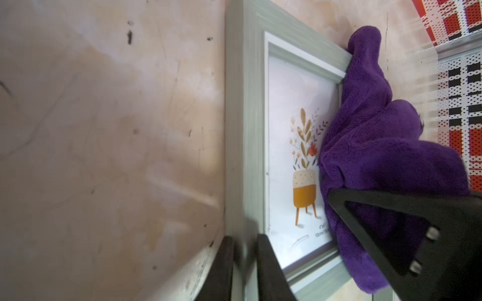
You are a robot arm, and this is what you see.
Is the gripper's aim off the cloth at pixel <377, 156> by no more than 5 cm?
No

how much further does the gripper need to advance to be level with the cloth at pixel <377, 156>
37 mm

